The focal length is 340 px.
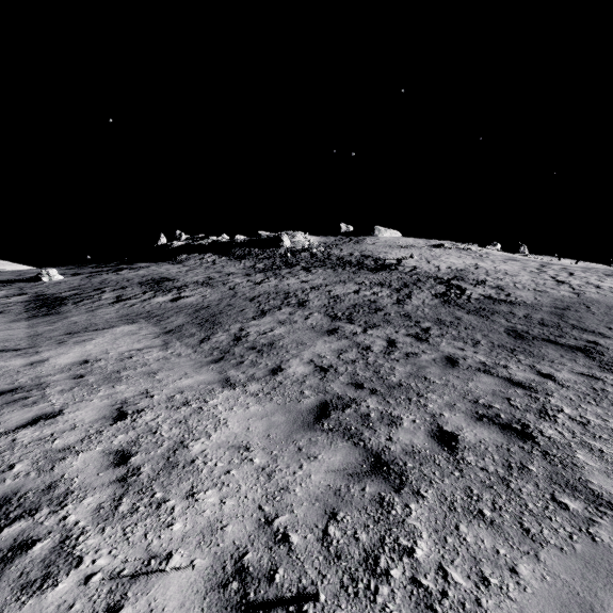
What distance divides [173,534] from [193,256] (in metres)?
45.9

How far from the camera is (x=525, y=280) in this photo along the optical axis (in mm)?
19939

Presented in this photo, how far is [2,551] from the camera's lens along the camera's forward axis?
275 cm

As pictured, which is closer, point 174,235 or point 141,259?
point 141,259

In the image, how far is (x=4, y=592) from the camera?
7.90 feet

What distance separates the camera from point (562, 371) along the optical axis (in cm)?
747

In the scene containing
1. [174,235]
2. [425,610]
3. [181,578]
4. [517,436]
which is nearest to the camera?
[425,610]

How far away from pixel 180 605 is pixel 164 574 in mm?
313

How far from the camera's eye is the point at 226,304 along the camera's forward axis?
639 inches

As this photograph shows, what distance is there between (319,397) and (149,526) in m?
3.55

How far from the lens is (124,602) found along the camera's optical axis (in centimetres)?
234

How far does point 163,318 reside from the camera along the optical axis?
47.0 feet

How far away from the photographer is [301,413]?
5525 millimetres

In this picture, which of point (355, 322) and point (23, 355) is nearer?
point (23, 355)

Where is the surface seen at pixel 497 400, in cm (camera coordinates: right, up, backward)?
(327, -161, -571)

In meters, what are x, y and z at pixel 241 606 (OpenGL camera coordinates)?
(-0.45, -2.07, -2.33)

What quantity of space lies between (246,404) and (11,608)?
372 centimetres

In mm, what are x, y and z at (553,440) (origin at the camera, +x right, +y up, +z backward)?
(3256, -1771, -4359)

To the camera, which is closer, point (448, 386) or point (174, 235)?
point (448, 386)

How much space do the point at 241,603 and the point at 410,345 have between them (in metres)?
8.16

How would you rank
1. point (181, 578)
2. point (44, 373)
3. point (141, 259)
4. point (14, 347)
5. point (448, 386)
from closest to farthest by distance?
point (181, 578) → point (448, 386) → point (44, 373) → point (14, 347) → point (141, 259)

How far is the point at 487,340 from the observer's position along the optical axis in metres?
10.1

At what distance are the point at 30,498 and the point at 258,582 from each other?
97.8 inches
